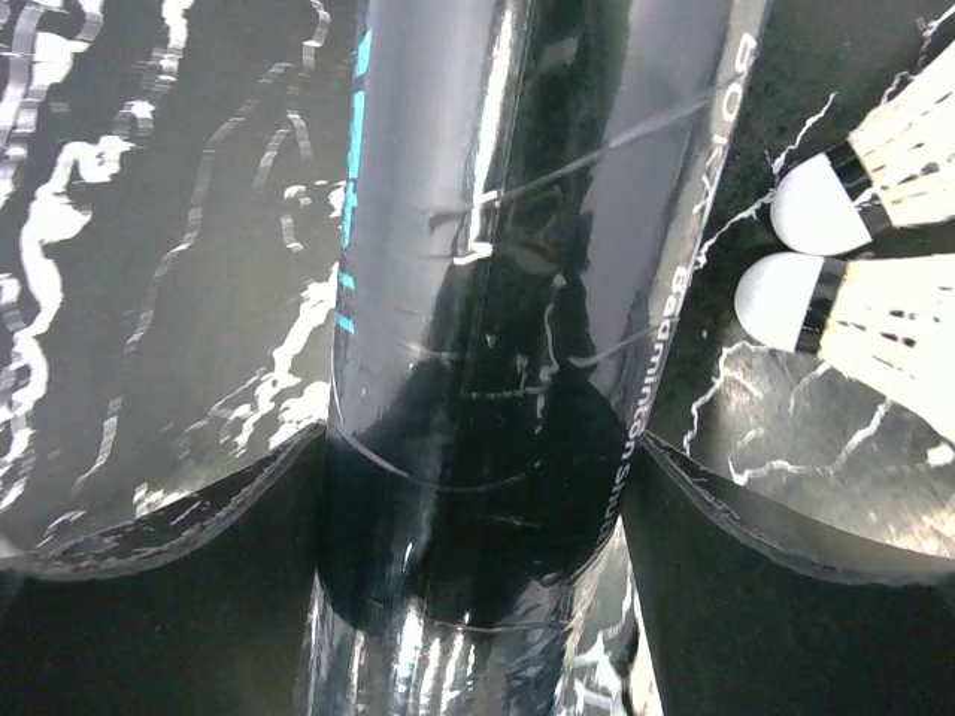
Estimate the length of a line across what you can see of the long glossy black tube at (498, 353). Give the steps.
Real span ≈ 5.9 cm
Edge pixels: (336, 341), (662, 366)
Apparent span = √((662 - 336)² + (366 - 341)²) = 327 px
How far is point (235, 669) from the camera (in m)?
0.088
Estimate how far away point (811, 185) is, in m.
0.148
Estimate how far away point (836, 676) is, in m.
0.061
